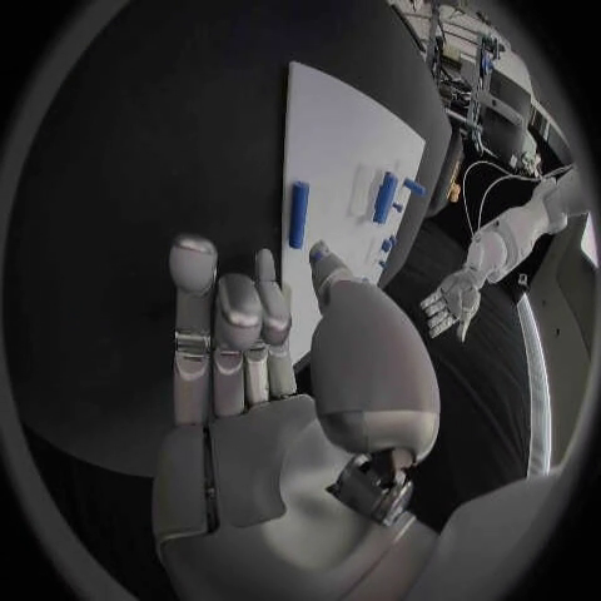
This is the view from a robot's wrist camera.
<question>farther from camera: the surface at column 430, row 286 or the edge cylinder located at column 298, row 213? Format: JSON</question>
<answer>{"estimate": "surface at column 430, row 286"}</answer>
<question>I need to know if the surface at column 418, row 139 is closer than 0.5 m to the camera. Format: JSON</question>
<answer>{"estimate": true}</answer>
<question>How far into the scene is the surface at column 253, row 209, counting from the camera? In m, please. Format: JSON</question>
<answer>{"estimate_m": 0.128}</answer>
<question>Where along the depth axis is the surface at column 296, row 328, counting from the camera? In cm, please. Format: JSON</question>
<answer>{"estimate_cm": 28.0}</answer>
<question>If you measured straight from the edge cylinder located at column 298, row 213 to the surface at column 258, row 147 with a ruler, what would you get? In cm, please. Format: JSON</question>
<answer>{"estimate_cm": 5.5}</answer>
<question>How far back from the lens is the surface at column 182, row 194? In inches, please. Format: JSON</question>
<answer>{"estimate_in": 3.4}</answer>
